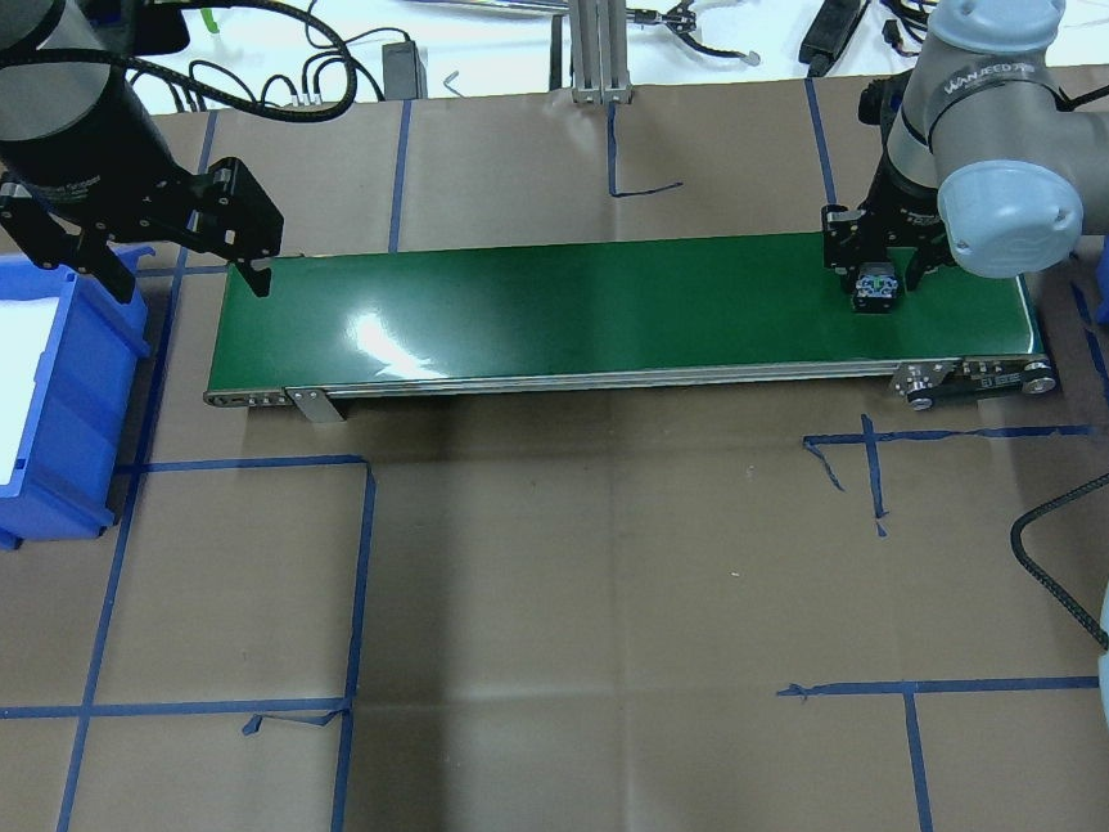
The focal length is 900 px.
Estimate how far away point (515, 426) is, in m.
0.904
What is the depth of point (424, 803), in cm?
76.0
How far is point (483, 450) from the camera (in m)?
0.895
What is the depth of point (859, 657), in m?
0.792
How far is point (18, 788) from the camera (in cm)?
77.8
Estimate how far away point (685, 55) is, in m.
1.213
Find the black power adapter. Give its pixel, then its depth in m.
(405, 73), 1.208 m
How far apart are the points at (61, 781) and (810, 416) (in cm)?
76.0
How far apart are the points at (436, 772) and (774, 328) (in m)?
0.505
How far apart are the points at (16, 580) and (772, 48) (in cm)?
109.5
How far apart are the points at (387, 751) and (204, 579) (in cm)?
25.0
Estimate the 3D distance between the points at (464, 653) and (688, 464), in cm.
27.6
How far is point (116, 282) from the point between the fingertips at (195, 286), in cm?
4.7
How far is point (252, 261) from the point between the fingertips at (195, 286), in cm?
6.1
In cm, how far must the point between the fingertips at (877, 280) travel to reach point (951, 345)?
9.3
